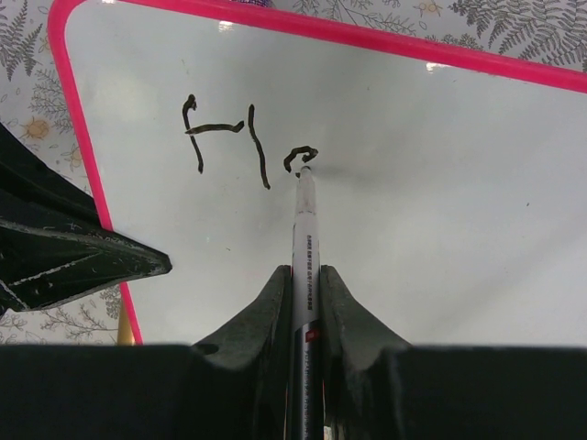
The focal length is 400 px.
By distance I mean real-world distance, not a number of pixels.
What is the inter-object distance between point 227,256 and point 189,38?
123 millimetres

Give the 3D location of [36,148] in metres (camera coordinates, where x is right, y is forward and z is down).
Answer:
(-0.245, 0.385, -0.068)

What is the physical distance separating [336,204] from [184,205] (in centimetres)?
7.9

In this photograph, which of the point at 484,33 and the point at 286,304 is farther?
the point at 484,33

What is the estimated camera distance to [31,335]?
0.39 metres

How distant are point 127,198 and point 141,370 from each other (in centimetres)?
18.8

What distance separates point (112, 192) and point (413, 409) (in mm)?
200

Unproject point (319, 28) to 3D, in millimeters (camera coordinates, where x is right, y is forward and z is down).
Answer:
(9, 142, -69)

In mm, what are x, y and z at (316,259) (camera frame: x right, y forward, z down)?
(8, 137, 14)

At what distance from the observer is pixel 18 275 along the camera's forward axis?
8.39 inches

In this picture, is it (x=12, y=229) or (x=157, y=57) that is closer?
(x=157, y=57)

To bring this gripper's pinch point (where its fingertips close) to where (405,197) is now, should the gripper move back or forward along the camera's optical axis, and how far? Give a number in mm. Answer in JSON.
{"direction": "forward", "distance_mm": 41}

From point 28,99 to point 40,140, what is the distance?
40 mm

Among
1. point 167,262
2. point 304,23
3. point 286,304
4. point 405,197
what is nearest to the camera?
point 286,304

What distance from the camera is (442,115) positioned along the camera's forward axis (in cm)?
15.8

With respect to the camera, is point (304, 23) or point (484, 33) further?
point (484, 33)

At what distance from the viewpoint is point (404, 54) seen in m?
0.15

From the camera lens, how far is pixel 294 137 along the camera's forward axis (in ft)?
0.57

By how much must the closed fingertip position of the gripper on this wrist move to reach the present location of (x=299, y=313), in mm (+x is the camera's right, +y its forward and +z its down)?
(-3, -35, 7)

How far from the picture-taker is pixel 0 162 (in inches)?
7.77

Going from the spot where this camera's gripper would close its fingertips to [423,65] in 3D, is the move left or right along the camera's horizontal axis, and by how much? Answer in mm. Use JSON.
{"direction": "right", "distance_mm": 44}

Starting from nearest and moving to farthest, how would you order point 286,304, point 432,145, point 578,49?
point 286,304 → point 432,145 → point 578,49

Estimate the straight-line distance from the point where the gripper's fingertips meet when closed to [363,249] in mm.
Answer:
77

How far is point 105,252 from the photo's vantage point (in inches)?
8.54

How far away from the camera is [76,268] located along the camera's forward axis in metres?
0.22

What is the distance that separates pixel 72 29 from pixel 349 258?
164 mm

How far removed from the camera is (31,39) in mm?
379
